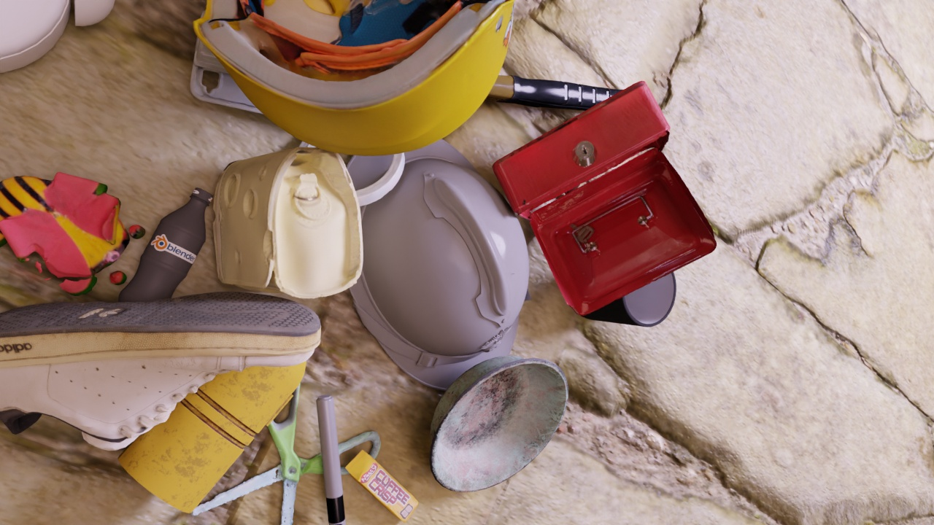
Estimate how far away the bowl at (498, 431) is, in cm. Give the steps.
Edges: (431, 422), (560, 422)
Actual size ≈ 12.5 cm
Size in the image = 560 - 431 = 129 px
Focal length ≈ 670 px
Depth = focal length * actual size / size in the image = 670 * 12.5 / 129 = 64.9 cm
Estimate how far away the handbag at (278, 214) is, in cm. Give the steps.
Edges: (296, 147), (296, 298)
Actual size ≈ 11.8 cm
Size in the image = 298 - 147 = 151 px
Depth = focal length * actual size / size in the image = 670 * 11.8 / 151 = 52.4 cm
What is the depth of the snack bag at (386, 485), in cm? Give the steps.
Edges: (353, 458), (412, 512)
Actual size ≈ 7.4 cm
Size in the image = sqrt((412 - 353)^2 + (512 - 458)^2) = 80 px
Depth = focal length * actual size / size in the image = 670 * 7.4 / 80 = 62.0 cm
